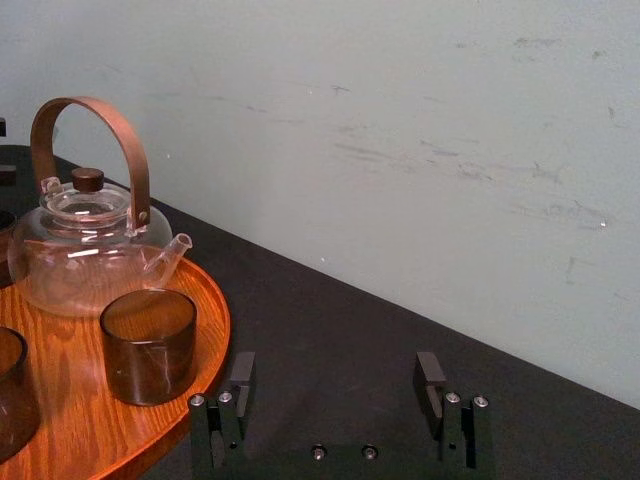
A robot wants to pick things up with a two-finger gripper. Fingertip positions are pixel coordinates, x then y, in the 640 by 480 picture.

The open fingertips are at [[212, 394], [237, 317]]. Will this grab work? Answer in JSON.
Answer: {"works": false, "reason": "misses"}

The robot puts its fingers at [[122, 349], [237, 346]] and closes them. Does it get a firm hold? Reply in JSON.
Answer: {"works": false, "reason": "finger_hits_object"}

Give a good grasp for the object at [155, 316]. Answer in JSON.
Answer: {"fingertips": [[84, 352], [209, 338]]}

